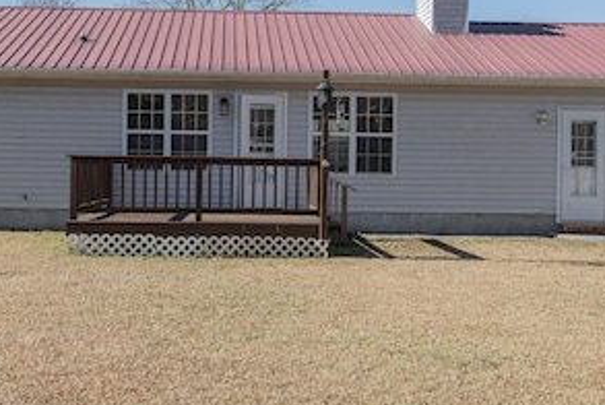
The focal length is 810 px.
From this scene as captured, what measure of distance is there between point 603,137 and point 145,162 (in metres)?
8.18

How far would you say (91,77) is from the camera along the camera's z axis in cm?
1353

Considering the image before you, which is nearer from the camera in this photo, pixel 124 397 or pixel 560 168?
pixel 124 397

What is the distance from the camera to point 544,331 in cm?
678

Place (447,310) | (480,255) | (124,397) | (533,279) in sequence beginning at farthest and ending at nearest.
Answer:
(480,255) > (533,279) > (447,310) > (124,397)

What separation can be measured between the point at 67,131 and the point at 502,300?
333 inches

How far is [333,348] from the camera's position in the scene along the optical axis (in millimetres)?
5912

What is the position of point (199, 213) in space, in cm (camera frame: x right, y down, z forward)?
(-142, 15, 1105)

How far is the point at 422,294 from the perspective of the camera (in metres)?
8.34

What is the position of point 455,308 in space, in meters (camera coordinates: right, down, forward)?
(1.39, 0.97, 7.61)

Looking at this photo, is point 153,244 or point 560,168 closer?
point 153,244

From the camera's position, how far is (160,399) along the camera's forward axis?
4553 mm

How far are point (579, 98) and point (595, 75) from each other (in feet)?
1.83

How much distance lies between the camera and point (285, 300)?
777 centimetres

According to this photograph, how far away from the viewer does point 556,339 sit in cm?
648

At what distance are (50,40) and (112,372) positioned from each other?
36.0 feet

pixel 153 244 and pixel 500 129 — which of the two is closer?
pixel 153 244

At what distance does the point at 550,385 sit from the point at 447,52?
10533 millimetres

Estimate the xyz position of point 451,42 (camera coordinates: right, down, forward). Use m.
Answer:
(2.82, -3.06, 15.58)

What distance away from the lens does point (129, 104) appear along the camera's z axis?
1383 cm

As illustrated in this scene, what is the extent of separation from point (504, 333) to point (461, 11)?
1081cm

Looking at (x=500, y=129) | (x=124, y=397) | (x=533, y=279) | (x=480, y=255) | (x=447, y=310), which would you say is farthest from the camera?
(x=500, y=129)

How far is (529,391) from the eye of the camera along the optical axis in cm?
502
